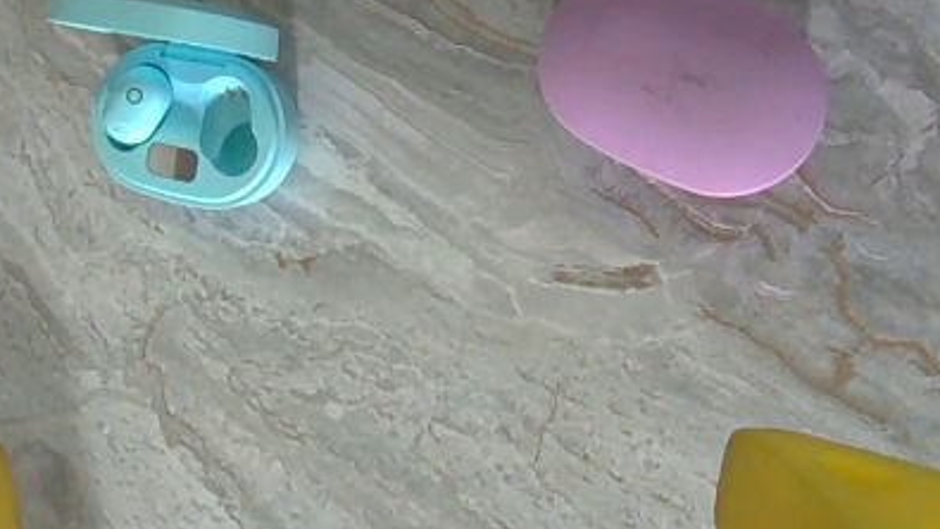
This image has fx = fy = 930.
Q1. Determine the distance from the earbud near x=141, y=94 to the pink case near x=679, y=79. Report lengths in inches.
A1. 5.2

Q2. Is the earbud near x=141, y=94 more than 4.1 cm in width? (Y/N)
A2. N

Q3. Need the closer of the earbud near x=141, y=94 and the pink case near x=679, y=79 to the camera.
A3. pink case

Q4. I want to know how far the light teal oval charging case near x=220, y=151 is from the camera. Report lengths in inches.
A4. 9.5

